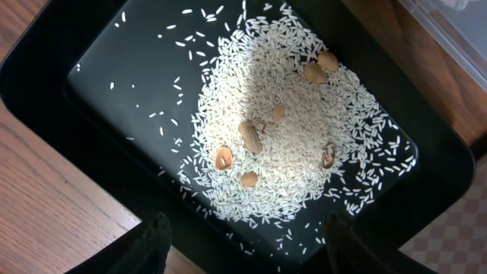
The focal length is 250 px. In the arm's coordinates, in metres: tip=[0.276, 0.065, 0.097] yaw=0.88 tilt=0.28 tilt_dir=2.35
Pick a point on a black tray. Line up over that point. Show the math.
Black tray: pixel (68, 121)
Where the gripper would land: (240, 156)
Offset right in the image ≈ -0.126 m
Offset up in the image ≈ 0.028 m
Image right, in the arm's axes = (cos(yaw), sin(yaw)) = (cos(0.88), sin(0.88)) = (0.637, 0.771)
Image up, in the arm's axes = (-sin(yaw), cos(yaw)) = (-0.771, 0.637)
Move = offset right * image right + offset up * image up = -0.126 * (0.637, 0.771) + 0.028 * (-0.771, 0.637) = (-0.102, -0.079) m
New position = tip + move = (0.276, 0.065) + (-0.102, -0.079) = (0.174, -0.014) m
Distance to move = sqrt((-0.102)^2 + (-0.079)^2) = 0.129 m
Already lined up (within 0.02 m)? 0.129 >= 0.02, so no
